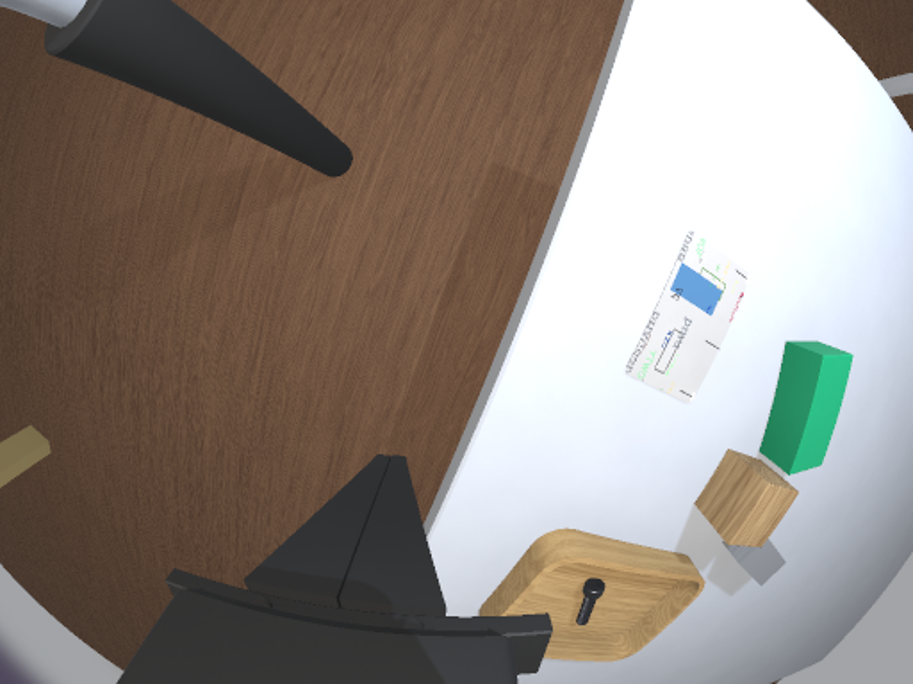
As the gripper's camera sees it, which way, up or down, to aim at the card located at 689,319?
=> up
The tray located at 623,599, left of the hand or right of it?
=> right
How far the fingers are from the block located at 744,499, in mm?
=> 209 millimetres
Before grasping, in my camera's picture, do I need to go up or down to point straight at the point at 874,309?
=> up
